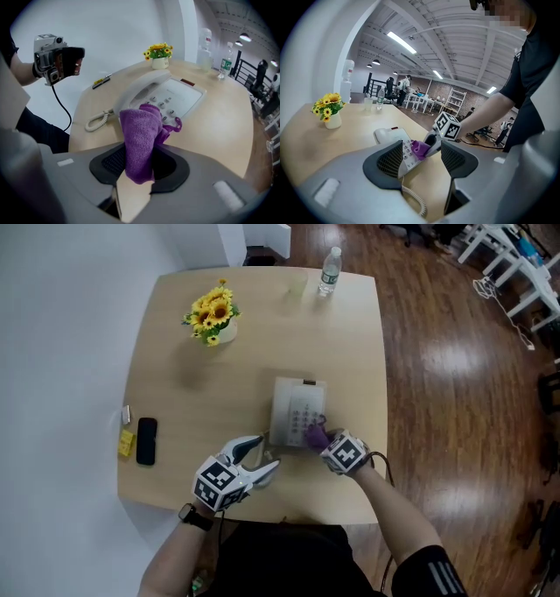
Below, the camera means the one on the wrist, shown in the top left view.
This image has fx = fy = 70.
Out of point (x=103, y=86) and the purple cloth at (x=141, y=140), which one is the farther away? Point (x=103, y=86).
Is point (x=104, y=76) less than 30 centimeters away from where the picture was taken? Nope.
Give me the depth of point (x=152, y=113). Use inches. 3.9 inches.
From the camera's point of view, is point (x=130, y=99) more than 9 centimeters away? Yep.
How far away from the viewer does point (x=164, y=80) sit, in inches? 6.8 inches.
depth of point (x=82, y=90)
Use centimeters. 56.0 centimeters.
